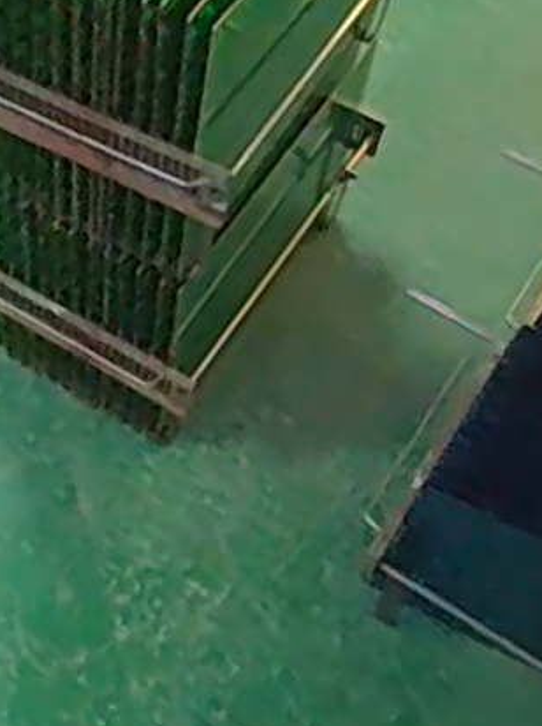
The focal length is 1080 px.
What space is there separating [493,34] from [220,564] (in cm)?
154.6

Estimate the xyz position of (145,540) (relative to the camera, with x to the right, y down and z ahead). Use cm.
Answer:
(-18.9, 26.3, 161.8)

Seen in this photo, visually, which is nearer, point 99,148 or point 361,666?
point 99,148

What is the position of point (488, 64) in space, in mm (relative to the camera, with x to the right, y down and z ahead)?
(493, -685, 2530)

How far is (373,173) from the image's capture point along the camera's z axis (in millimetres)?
2216

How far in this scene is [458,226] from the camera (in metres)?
2.19

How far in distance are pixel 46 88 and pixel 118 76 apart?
0.11 meters

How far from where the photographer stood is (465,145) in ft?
7.74

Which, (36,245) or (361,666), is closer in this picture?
(36,245)

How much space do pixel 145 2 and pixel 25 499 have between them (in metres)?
0.82

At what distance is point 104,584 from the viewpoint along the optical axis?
1582 millimetres

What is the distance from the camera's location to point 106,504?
5.357 feet

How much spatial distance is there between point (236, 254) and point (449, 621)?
0.62 metres

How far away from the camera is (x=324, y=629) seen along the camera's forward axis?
1.61m

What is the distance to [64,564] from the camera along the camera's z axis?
1584mm

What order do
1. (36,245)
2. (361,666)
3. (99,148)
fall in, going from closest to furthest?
(99,148), (36,245), (361,666)

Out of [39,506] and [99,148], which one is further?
[39,506]

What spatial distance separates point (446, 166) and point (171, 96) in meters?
1.24

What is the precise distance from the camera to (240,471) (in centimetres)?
171.3

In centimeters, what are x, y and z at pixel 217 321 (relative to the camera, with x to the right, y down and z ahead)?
(-8.1, -6.2, 162.3)

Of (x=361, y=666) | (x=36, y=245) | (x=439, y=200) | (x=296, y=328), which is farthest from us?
(x=439, y=200)

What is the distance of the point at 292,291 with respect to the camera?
191.3cm

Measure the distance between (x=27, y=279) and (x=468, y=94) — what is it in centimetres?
133.6
